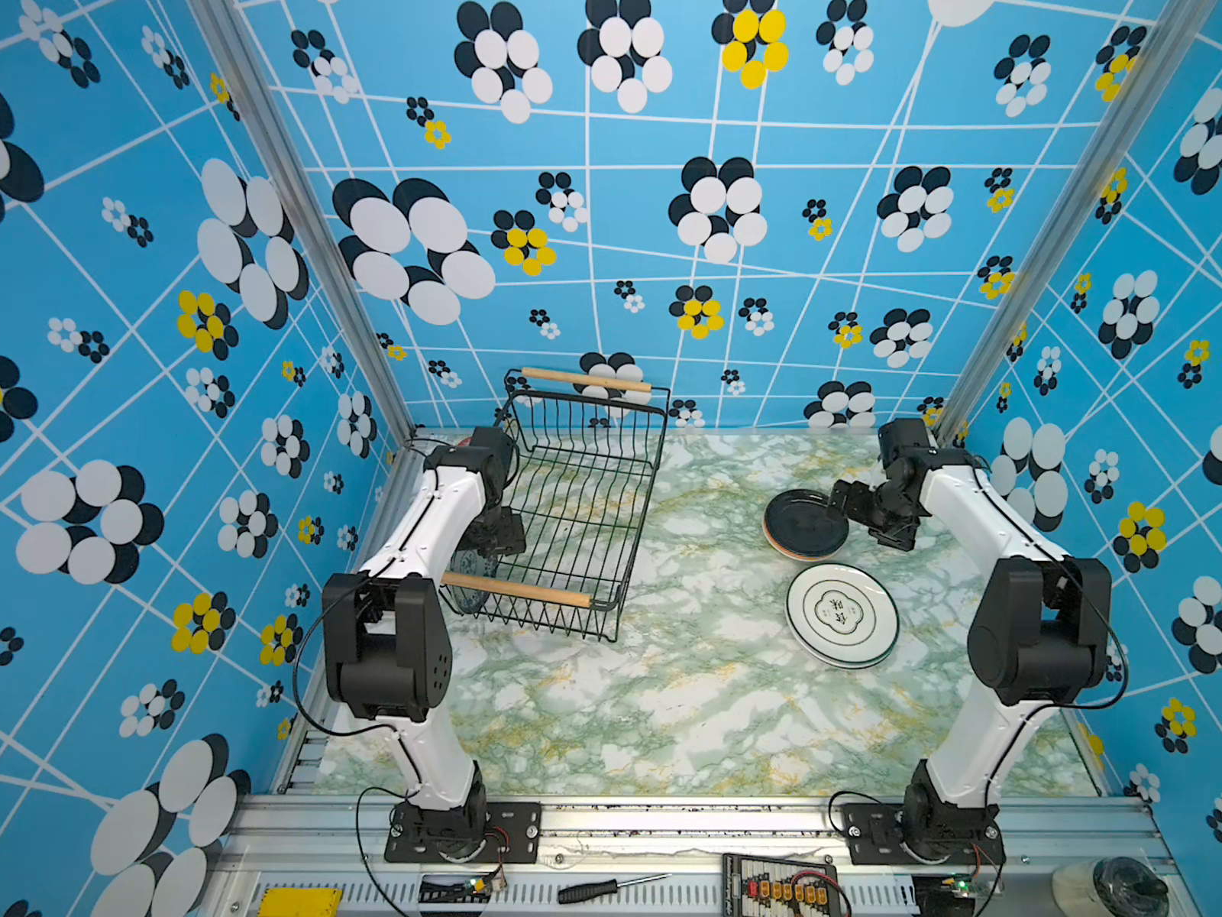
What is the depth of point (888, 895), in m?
0.71
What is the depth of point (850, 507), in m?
0.86
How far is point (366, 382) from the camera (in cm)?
111.2
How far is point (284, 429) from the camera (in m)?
0.86
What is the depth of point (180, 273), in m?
0.67
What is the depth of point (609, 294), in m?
1.02
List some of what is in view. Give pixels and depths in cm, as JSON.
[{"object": "white plate green rim", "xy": [840, 614], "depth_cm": 92.3}, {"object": "clear plastic container", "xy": [1105, 886], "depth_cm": 62.7}, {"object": "black terminal board", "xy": [754, 885], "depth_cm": 69.9}, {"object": "black handled screwdriver", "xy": [609, 886], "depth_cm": 71.2}]
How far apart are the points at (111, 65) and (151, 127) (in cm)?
5.8
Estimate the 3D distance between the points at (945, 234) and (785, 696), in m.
0.79
